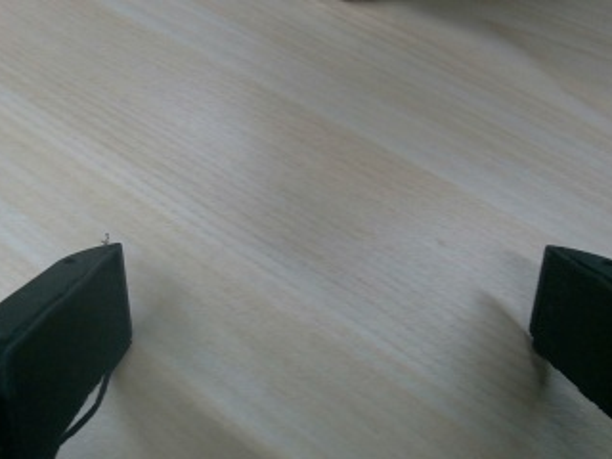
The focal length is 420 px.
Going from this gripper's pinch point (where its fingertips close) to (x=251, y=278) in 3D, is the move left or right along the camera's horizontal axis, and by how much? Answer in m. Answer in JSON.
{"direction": "left", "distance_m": 0.019}

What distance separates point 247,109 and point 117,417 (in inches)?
3.51

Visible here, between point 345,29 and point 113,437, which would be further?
point 345,29

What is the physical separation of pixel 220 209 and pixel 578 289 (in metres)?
0.081

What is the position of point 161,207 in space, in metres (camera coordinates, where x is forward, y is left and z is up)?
(0.111, 0.039, 0.006)

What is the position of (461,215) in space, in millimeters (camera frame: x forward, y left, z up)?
(113, -42, 4)

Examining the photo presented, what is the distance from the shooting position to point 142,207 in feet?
0.363

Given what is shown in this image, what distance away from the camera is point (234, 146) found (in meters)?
0.120

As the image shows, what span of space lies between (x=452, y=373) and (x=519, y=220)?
0.151 feet

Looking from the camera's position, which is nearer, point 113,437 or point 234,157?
point 113,437

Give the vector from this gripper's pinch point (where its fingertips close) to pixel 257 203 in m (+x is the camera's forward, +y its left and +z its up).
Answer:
(0.000, 0.018, 0.013)

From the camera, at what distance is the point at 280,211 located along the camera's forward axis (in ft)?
0.367

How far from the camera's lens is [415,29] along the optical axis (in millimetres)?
144

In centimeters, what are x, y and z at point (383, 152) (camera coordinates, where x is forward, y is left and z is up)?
(12.1, -2.2, 2.2)

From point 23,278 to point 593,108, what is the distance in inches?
6.69

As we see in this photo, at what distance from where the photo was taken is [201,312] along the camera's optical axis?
0.099 meters

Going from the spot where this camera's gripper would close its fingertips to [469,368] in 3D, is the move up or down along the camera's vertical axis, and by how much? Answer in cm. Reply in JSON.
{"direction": "down", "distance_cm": 2.5}

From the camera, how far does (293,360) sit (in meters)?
0.095

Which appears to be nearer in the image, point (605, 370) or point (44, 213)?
point (605, 370)

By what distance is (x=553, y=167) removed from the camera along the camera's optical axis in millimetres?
120

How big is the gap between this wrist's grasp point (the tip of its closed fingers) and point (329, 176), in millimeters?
22

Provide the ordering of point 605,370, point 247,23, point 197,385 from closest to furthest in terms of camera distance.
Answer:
point 605,370
point 197,385
point 247,23

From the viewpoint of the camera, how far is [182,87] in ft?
0.425

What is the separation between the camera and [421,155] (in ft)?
0.398

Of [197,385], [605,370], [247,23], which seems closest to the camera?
[605,370]

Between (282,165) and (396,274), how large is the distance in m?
0.044

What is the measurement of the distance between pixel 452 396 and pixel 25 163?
128 mm
